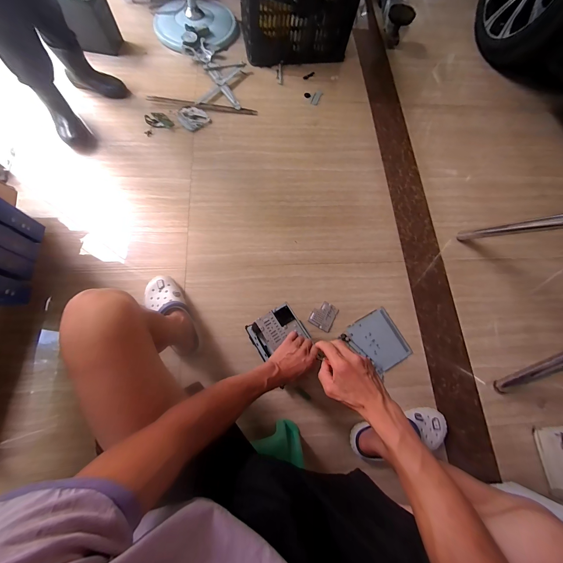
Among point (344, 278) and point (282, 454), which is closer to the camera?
point (282, 454)

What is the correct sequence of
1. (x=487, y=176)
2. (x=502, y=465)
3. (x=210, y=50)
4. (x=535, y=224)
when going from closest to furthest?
(x=535, y=224) < (x=502, y=465) < (x=487, y=176) < (x=210, y=50)

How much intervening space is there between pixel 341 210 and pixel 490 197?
535 millimetres

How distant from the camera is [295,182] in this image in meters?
1.045

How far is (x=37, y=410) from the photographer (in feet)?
2.419

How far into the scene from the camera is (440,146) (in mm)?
1197

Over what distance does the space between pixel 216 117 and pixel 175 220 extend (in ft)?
1.632

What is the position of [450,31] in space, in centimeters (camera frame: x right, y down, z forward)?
(91.3, -135.2, 138.4)

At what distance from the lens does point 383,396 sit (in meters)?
0.414

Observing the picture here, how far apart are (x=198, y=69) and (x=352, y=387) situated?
1414 mm

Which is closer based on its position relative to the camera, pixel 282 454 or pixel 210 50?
pixel 282 454

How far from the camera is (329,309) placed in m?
0.868

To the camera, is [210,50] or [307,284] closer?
[307,284]

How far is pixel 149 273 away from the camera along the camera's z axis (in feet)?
2.824

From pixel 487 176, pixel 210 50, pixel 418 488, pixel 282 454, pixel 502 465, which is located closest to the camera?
pixel 418 488

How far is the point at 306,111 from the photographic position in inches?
44.71

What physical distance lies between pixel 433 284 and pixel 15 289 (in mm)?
1240

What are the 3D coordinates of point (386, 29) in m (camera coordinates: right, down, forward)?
(0.512, -1.239, 1.249)

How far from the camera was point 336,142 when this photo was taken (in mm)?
1095

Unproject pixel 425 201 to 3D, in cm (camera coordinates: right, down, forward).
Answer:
(55.6, -31.2, 100.3)

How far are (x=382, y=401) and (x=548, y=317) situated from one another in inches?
34.44

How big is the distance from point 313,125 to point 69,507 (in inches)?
51.51

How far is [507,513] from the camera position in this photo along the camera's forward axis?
0.351 m
